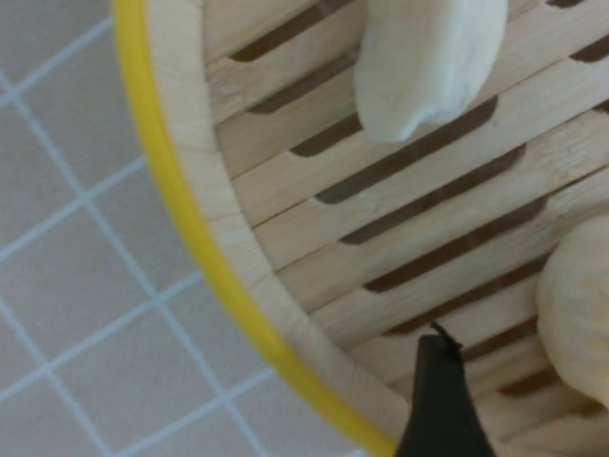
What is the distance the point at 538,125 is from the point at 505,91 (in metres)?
0.01

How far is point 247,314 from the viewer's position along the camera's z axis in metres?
0.12

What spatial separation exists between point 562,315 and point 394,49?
2.94 inches

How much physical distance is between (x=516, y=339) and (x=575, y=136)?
0.05m

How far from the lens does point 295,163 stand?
0.473 feet

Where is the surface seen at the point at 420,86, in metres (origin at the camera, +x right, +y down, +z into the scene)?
(0.026, -0.032, 0.128)

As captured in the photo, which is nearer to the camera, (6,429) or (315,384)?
(315,384)

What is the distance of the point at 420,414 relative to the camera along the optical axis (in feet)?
0.28

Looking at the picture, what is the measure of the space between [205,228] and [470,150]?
6.7 centimetres

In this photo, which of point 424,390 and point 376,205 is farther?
point 376,205

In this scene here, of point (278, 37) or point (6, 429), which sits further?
point (6, 429)

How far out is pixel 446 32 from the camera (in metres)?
0.12

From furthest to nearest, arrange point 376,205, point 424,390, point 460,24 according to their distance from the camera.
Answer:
point 376,205, point 460,24, point 424,390

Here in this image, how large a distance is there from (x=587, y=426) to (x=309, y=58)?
11.6cm

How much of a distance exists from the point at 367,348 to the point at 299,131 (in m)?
0.06

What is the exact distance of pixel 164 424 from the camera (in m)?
0.19

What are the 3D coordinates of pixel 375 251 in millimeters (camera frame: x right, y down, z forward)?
(18, 6, 146)

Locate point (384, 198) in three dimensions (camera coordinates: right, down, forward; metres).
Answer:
(0.020, -0.007, 0.144)

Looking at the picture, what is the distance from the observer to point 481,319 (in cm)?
14.4

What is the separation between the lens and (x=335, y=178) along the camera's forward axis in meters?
0.14

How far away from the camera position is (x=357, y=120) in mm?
141

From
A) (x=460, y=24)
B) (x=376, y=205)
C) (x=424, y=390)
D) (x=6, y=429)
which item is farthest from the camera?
(x=6, y=429)

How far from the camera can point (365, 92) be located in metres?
0.14
